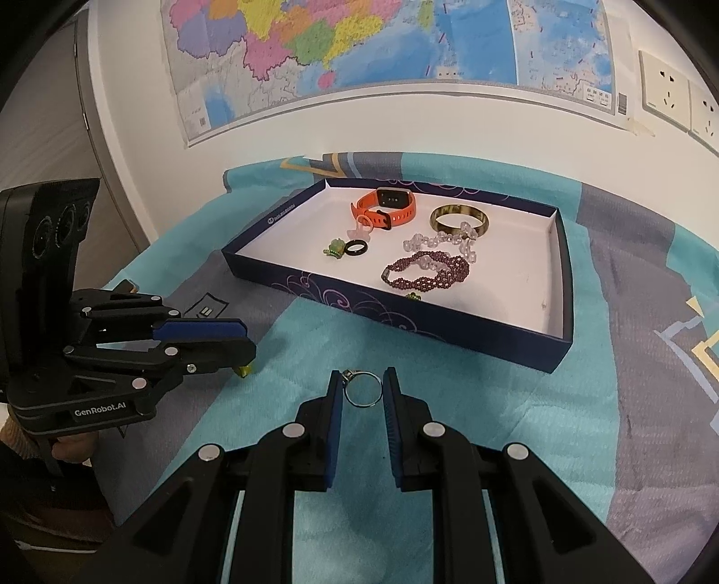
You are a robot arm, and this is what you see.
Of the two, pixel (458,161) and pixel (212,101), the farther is pixel (212,101).
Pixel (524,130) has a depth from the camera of 25 cm.
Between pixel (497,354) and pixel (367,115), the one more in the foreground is pixel (497,354).
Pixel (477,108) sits 26 cm from the camera.
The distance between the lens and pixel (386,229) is 27 cm.
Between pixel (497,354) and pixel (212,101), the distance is 71 cm.
